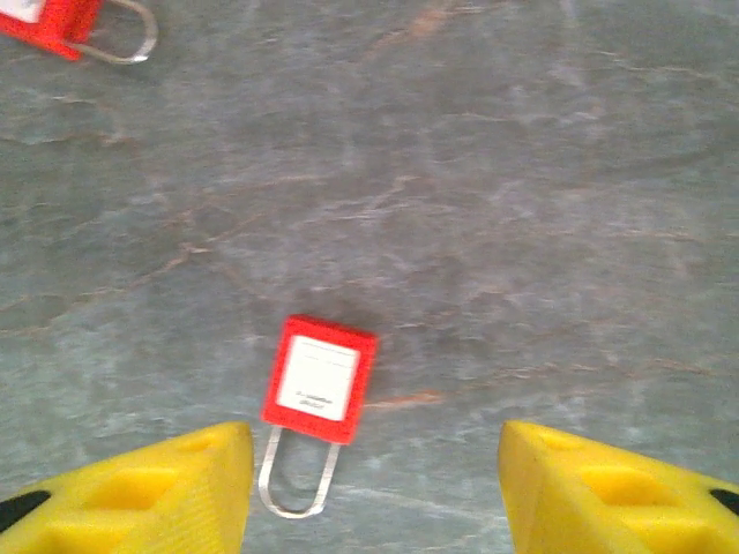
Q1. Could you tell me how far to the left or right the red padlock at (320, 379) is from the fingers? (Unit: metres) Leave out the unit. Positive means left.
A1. 0.022

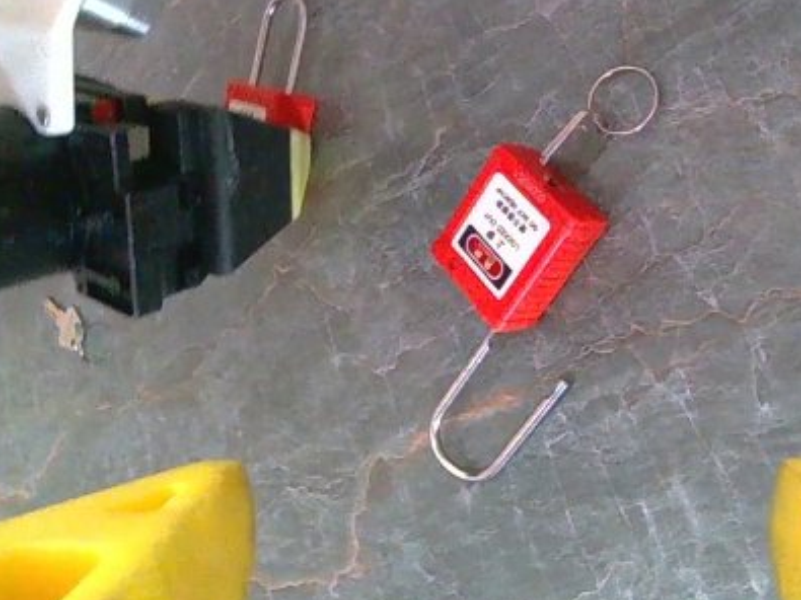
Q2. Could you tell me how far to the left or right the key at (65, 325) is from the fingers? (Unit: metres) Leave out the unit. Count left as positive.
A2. 0.255

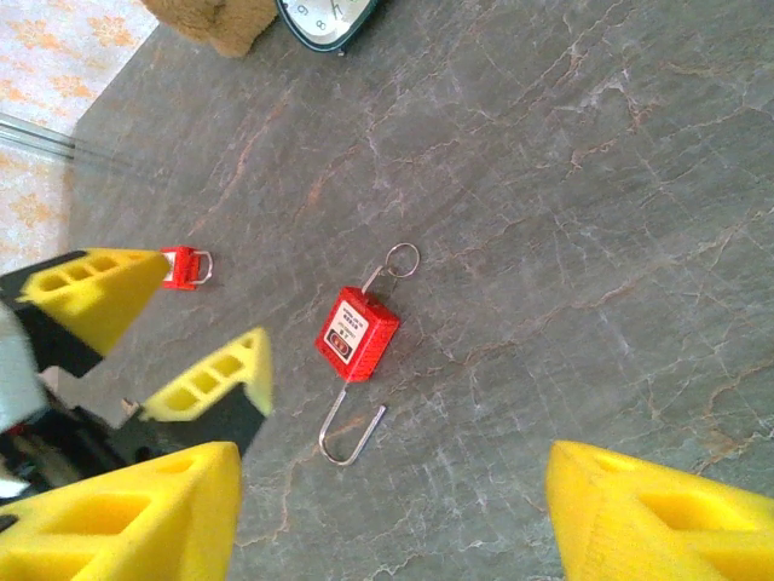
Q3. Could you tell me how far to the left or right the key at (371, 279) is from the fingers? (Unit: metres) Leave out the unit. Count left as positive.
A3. 0.013

